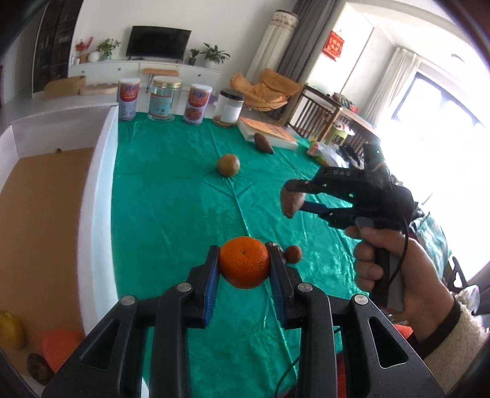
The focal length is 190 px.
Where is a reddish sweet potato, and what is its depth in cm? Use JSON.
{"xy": [289, 205], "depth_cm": 26.5}
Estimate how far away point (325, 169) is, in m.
0.211
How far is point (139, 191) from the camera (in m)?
0.296
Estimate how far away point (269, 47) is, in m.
2.054
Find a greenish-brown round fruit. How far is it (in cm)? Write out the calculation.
Position in the image: (229, 165)
Edge pixels: (216, 165), (240, 165)
Size in pixels = 240 − 216 = 24 px
Real size ≈ 5.0 cm
Depth = focal length × real size ÷ size in pixels = 190 × 5.0 ÷ 24 = 39.6 cm
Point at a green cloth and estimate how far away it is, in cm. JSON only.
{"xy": [171, 208], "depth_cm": 29.9}
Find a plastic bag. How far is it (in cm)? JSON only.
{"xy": [327, 153], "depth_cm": 64.6}
